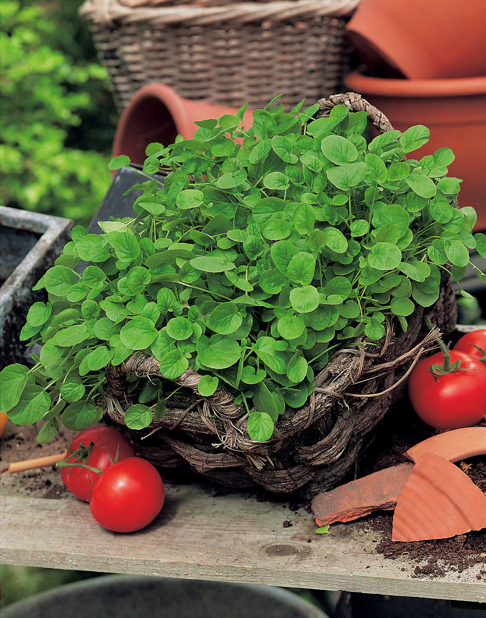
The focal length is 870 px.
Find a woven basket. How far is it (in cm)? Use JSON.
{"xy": [303, 429], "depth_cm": 64.6}
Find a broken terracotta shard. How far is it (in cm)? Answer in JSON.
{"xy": [361, 496], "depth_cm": 68.7}
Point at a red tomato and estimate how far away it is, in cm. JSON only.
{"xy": [449, 392], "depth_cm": 72.7}
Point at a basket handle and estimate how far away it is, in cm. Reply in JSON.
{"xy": [355, 107], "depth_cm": 73.2}
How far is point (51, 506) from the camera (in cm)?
74.9
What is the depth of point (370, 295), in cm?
65.3
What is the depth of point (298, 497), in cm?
72.2
